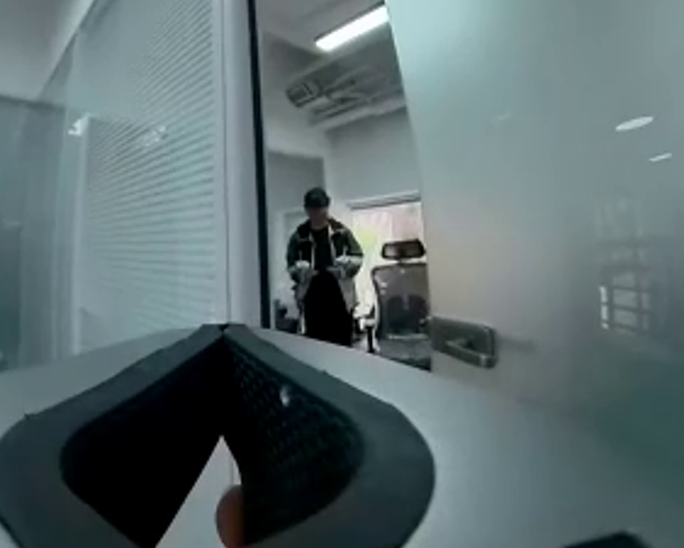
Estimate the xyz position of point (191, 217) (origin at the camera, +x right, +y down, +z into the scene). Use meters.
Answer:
(-0.285, -0.098, 0.666)

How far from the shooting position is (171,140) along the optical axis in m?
0.692

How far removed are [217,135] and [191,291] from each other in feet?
1.005

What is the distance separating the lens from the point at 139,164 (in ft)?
2.579

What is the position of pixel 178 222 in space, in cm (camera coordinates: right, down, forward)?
(-32.4, -9.1, 69.5)

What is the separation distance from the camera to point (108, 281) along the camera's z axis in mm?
932

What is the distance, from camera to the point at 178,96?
662 millimetres

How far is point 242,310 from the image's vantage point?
580mm

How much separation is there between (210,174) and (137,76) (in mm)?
491

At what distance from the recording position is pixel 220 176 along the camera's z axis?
592mm

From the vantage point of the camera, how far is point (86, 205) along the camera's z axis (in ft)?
3.407

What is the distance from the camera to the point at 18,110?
1.605m

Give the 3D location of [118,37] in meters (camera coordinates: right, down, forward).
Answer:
(-0.701, -0.744, 0.861)

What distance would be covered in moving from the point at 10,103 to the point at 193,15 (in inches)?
82.75

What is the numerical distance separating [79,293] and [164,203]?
68.6 centimetres

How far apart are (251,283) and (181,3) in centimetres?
68.2

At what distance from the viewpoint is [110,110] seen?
0.900 metres
